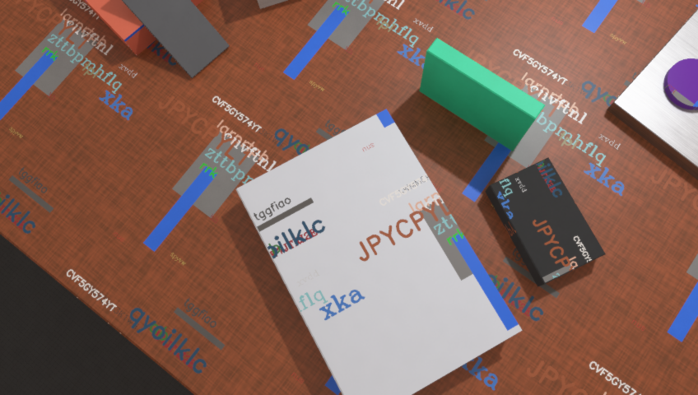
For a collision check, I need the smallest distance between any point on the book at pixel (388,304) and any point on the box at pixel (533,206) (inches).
1.4
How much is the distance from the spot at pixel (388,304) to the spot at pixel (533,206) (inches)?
5.3
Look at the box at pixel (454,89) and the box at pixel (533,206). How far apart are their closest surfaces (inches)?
0.8
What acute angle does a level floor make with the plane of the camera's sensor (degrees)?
14
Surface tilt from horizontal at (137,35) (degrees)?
89
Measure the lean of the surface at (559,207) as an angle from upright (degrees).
90
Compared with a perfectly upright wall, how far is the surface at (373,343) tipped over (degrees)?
90
